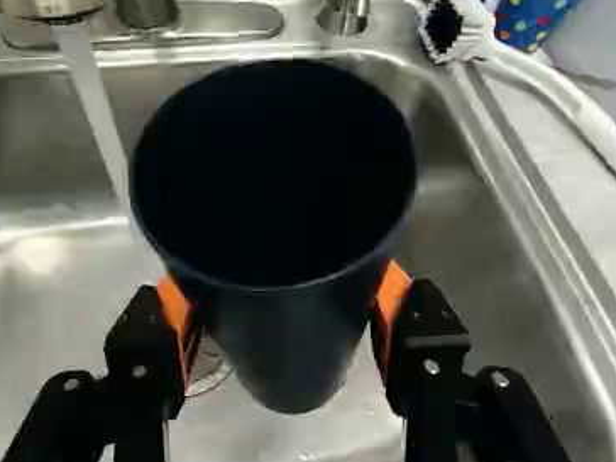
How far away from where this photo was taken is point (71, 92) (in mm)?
350

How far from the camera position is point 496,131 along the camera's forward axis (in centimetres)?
36.6

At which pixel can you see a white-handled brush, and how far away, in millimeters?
[613, 151], 351 millimeters

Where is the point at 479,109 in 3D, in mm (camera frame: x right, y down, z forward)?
(159, -114, 377)

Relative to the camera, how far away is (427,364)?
0.129 meters

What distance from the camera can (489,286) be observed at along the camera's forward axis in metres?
0.356

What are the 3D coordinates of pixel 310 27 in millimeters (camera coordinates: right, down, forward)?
(3, -209, 399)

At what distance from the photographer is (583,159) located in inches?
14.23

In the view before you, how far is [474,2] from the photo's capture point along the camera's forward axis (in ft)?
1.193

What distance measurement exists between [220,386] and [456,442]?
372 millimetres

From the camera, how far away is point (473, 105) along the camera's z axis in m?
0.378

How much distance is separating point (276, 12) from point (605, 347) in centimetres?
39.2

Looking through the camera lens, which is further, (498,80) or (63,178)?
(63,178)

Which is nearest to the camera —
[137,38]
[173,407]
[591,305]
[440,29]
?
[173,407]

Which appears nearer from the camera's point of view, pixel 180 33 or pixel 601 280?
pixel 601 280

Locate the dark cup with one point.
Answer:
(288, 356)

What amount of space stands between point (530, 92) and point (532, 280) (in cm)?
19.4

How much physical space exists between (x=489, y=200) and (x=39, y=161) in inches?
17.24

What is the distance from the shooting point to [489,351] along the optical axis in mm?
368
